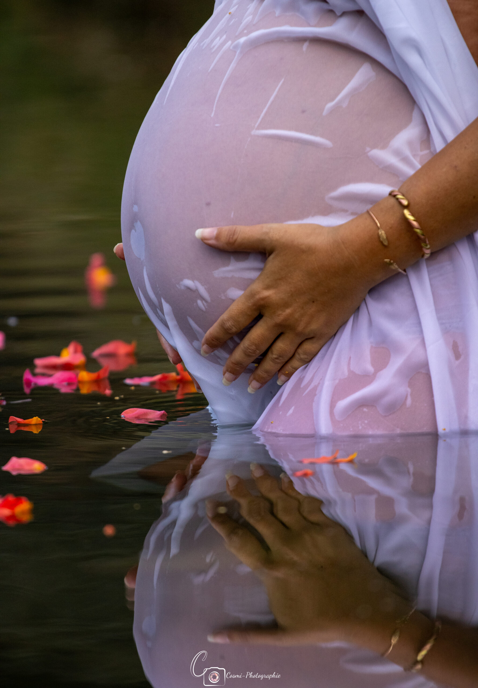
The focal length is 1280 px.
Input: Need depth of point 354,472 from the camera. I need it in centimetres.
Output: 85.9
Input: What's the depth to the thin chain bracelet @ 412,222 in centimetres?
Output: 86.7
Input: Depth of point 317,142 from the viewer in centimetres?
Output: 90.6
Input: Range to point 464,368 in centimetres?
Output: 90.4
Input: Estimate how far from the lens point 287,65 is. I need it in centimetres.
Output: 92.8
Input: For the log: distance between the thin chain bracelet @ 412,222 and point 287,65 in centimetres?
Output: 15.7
